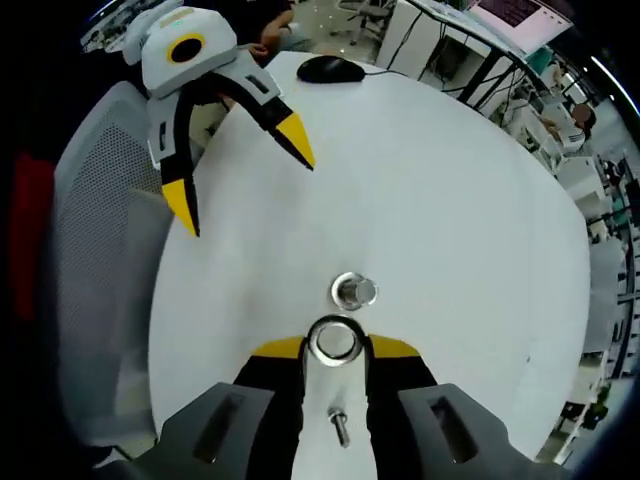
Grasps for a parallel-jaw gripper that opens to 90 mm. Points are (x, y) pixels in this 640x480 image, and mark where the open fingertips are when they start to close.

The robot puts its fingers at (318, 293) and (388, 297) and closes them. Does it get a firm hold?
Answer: Yes

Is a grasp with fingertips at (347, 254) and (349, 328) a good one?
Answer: Yes

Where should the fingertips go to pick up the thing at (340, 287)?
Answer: [[345, 323], [363, 259]]

